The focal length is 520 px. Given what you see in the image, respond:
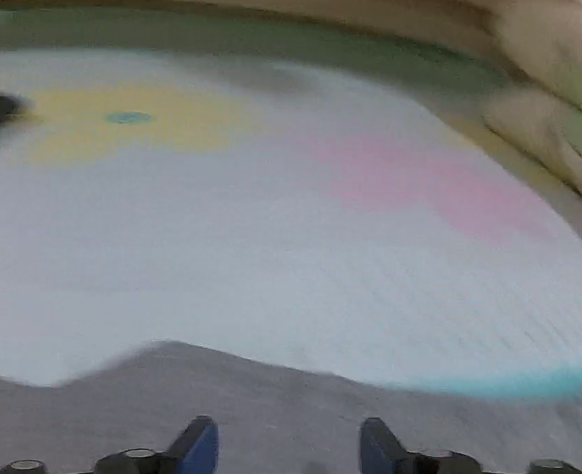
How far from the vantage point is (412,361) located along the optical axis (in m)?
0.343

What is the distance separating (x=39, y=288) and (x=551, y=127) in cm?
72.7

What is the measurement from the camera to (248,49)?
991 millimetres

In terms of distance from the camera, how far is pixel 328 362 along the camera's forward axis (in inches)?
12.98

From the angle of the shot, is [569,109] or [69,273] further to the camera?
[569,109]

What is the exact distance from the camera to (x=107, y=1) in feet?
3.522

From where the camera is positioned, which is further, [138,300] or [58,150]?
[58,150]

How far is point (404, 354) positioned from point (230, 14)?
3.389 ft

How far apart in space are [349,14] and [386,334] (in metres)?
1.037

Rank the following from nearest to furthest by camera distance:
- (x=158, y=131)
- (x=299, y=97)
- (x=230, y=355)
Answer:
(x=230, y=355) → (x=158, y=131) → (x=299, y=97)

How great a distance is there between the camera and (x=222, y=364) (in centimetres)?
30.7

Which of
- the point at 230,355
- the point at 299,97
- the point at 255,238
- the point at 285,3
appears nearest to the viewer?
the point at 230,355

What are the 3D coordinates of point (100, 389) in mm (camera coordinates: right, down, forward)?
(-108, 83, 271)

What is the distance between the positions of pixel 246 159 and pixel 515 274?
309 millimetres

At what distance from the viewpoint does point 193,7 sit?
1125 mm

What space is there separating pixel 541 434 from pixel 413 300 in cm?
14.9

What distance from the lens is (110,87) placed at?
719 millimetres

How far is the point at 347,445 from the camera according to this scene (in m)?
0.264

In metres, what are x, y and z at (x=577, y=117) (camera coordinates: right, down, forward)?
(0.422, -0.192, 0.680)

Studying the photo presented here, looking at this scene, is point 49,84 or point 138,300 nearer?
point 138,300

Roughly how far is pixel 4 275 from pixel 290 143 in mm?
387

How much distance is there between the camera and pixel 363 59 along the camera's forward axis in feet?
3.613

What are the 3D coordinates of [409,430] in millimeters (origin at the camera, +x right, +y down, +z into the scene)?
(70, 111, 283)
